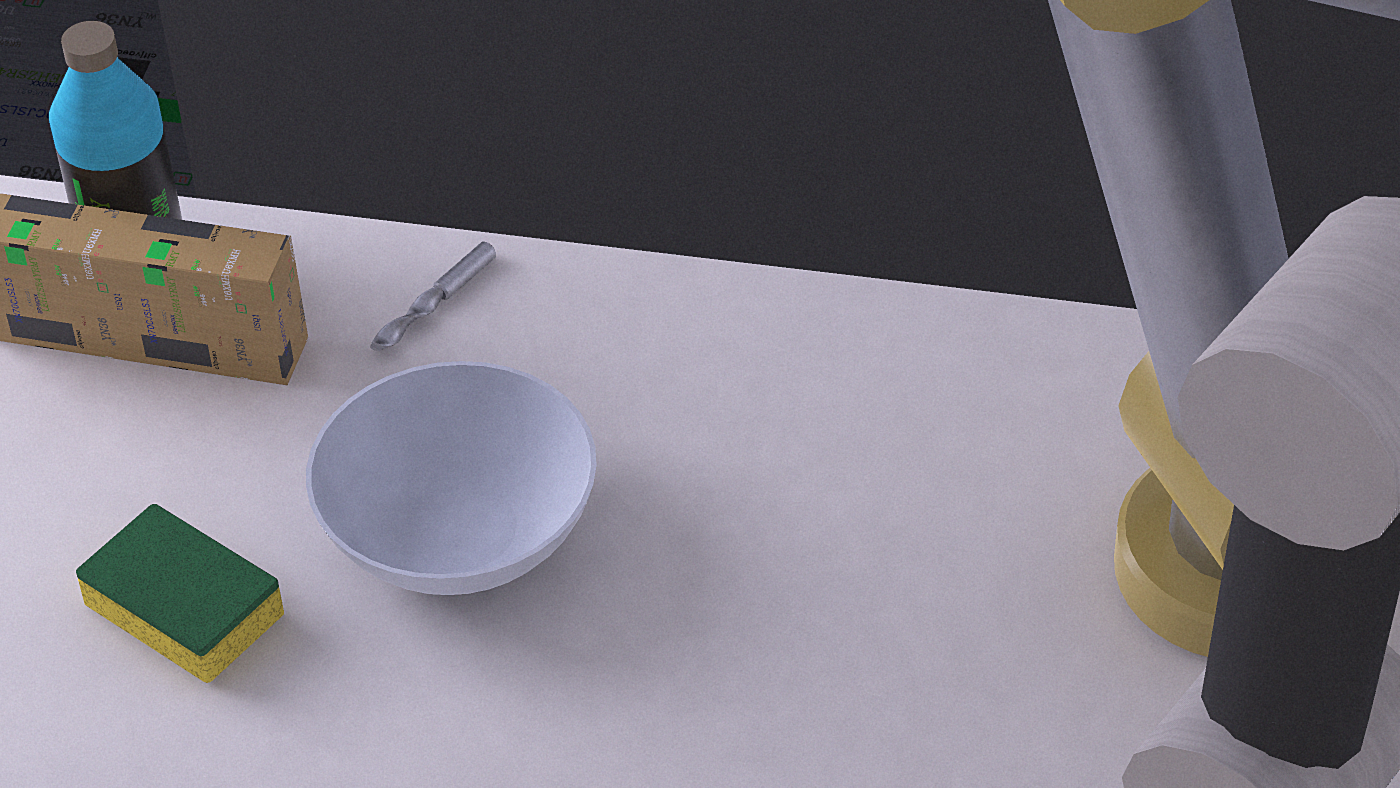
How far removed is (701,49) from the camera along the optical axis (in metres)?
2.282

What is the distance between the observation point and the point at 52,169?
130.92 inches

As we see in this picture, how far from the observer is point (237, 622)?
5.604 ft

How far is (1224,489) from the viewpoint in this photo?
4.317 feet

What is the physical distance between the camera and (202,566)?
68.19 inches

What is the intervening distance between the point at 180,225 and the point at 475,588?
29.8cm

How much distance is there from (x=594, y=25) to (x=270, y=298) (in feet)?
1.790

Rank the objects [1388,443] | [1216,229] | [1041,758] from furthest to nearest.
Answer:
[1041,758] > [1216,229] > [1388,443]

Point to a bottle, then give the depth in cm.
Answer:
[110, 130], 182.1 cm

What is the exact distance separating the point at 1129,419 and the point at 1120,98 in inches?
12.68

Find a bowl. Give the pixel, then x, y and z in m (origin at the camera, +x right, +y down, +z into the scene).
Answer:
(451, 476), at (-0.141, 0.047, 1.805)

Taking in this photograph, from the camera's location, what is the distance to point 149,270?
1.817 m

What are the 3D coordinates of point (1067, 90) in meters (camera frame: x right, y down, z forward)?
(0.259, -0.214, 2.243)

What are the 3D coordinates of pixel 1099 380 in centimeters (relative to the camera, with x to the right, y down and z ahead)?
(23.2, -0.8, 184.9)

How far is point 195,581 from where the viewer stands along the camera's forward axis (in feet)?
5.659

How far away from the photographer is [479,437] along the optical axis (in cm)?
180.9

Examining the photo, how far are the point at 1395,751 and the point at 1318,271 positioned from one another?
304 mm

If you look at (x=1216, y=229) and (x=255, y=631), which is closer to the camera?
(x=1216, y=229)

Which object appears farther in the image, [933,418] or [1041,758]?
[933,418]
